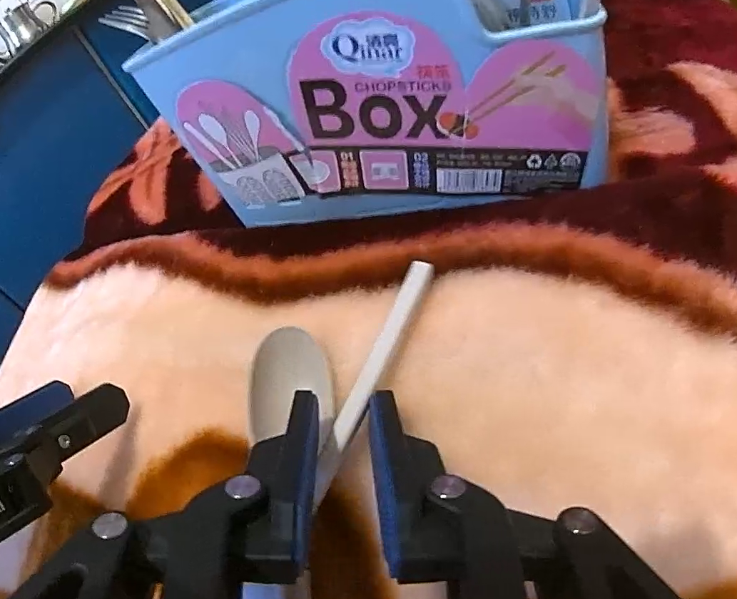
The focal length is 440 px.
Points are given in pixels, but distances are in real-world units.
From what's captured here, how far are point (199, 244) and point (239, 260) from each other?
1.53 inches

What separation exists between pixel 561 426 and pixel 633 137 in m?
0.154

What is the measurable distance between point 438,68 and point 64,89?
0.672m

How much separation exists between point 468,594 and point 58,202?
75.7 centimetres

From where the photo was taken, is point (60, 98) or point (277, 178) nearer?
point (277, 178)

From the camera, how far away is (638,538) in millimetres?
83

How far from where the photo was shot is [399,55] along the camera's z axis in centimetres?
12.7

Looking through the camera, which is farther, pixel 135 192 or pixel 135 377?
pixel 135 192

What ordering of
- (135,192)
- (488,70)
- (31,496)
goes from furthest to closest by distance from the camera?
1. (135,192)
2. (488,70)
3. (31,496)

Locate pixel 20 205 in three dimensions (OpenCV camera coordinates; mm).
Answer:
(-545, -149, 517)

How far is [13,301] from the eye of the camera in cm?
55.2

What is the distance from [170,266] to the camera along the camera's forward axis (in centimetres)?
22.1

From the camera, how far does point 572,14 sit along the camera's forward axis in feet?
0.463

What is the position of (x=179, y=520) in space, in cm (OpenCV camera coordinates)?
(-3.3, 4.0, 6.5)

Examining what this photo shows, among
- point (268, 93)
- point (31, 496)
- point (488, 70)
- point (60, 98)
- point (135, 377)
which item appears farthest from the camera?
point (60, 98)

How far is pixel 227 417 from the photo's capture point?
0.493 feet

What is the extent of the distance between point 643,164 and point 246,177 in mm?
189

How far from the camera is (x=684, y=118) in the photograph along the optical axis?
0.539ft

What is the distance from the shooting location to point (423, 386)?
13.2 cm

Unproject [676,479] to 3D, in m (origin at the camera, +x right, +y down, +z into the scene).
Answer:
(0.082, 0.047, 0.087)

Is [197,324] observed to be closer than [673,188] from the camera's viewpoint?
No

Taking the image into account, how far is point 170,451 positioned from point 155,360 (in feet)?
0.162

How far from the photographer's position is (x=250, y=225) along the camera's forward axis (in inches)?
8.76
